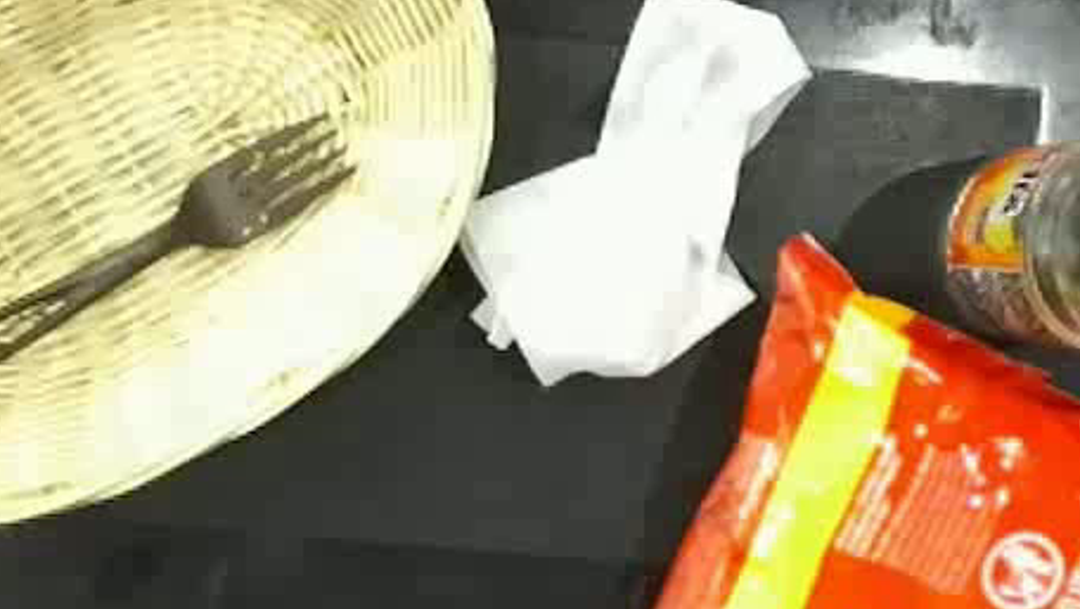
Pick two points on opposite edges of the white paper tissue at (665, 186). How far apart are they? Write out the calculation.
Actual size ≈ 12.8 cm
Endpoints: (525, 357), (789, 37)
Apparent size = sqrt((789 - 525)^2 + (357 - 37)^2) = 415 px
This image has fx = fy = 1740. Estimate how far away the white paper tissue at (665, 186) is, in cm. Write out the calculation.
Depth = focal length * actual size / apparent size = 1740 * 12.8 / 415 = 53.7 cm
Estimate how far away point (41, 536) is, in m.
0.538
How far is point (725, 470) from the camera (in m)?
0.531
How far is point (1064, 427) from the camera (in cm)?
51.0
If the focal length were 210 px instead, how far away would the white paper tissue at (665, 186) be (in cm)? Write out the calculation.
Depth = focal length * actual size / apparent size = 210 * 12.8 / 415 = 6.5 cm
